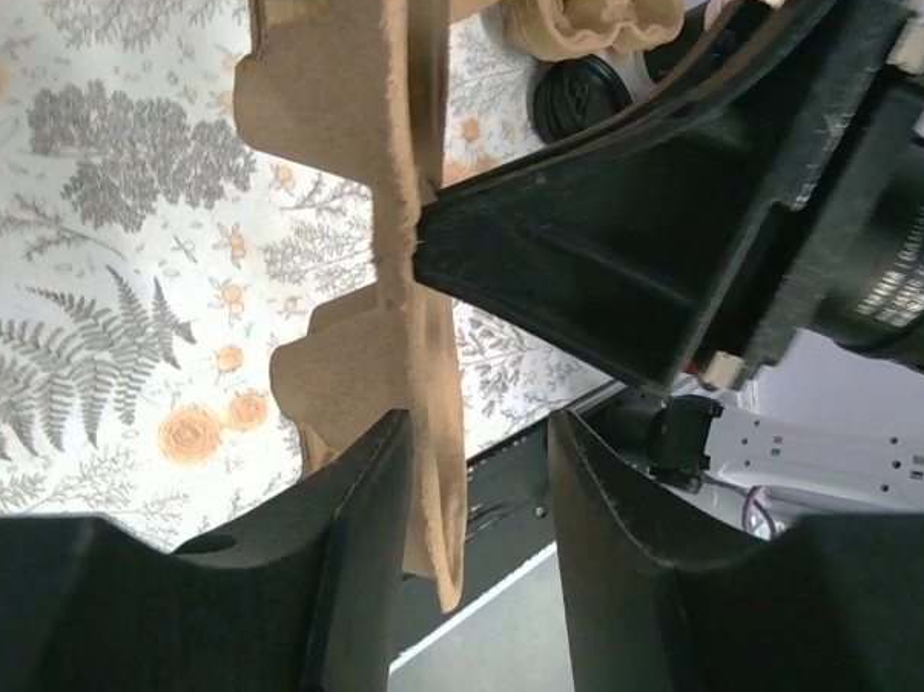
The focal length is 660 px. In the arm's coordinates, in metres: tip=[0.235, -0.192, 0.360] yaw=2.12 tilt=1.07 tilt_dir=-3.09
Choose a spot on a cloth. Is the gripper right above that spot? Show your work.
Cloth: at (89, 255)
Where the gripper would land: (125, 360)
Error right in the image ≈ -0.020 m
Error up in the image ≈ 0.065 m
Image right, in the arm's axes = (cos(yaw), sin(yaw)) = (cos(2.12), sin(2.12)) = (-0.522, 0.853)
Image up, in the arm's axes = (-sin(yaw), cos(yaw)) = (-0.853, -0.522)
Move = error right · image right + error up · image up = -0.020 · (-0.522, 0.853) + 0.065 · (-0.853, -0.522) = (-0.045, -0.051) m
New position = tip + move = (0.235, -0.192) + (-0.045, -0.051) = (0.190, -0.243) m
Length of the move = √((-0.045)² + (-0.051)²) = 0.068 m
Lined up (within 0.02 m)? 0.068 ≥ 0.02, so no
